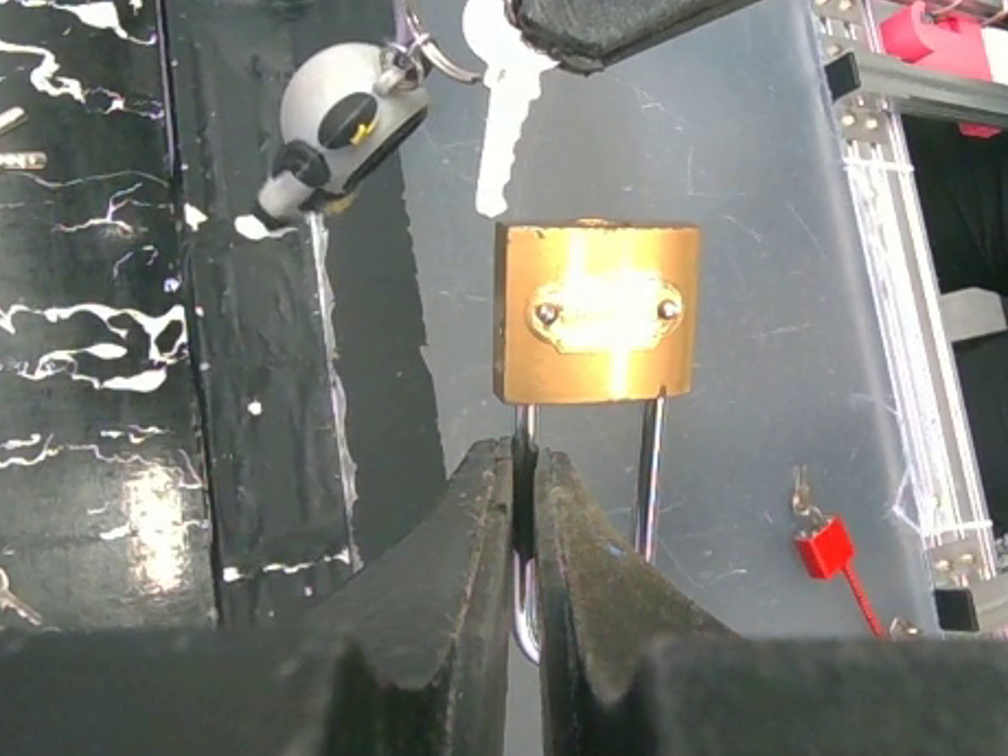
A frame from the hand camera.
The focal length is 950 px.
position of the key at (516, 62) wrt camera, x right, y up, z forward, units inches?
(-0.1, 1.6, 5.2)
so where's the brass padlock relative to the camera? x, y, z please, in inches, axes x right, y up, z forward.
(0.3, 0.4, 5.2)
